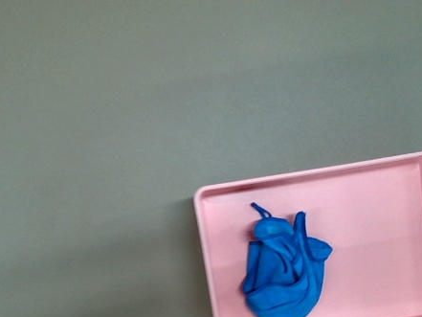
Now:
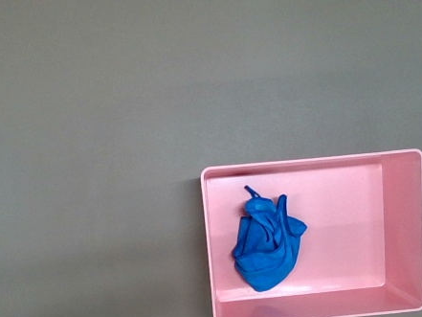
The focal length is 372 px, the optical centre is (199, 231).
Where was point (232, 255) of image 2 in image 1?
[240, 289]
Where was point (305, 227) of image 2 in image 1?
[330, 249]
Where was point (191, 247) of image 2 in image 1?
[190, 283]
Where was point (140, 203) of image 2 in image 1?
[122, 234]
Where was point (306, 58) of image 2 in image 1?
[317, 39]
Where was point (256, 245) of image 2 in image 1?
[271, 277]
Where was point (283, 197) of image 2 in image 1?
[301, 215]
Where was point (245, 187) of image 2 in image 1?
[251, 204]
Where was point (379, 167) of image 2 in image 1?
[416, 167]
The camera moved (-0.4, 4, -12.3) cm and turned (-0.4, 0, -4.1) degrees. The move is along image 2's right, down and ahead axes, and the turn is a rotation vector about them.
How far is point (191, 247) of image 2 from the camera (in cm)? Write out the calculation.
Match in image 1: (190, 283)
Lens distortion: small
Without the rotation = (190, 283) rotated by (0.4, 0, 4.1) degrees = (186, 280)
Disparity in y = 280 − 247 = 33 px
Pixels from centre = 280 − 231 = 49 px
Depth = (focal length × move down − pixels from centre × move ahead) ÷ disparity = (372 × 4 − 49 × (-12.3)) ÷ 33 = (1488 − (-602.7)) ÷ 33 = 2090.7 ÷ 33 = 63.4 cm
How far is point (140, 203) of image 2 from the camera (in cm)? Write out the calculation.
Match in image 1: (122, 234)
Lens distortion: small
Without the rotation = (122, 234) rotated by (0.4, 0, 4.1) degrees = (122, 226)
Disparity in y = 226 − 203 = 23 px
Pixels from centre = 226 − 231 = -5 px
Depth = (focal length × move down − pixels from centre × move ahead) ÷ disparity = (372 × 4 − (-5) × (-12.3)) ÷ 23 = (1488 − 61.5) ÷ 23 = 1426.5 ÷ 23 = 62.0 cm
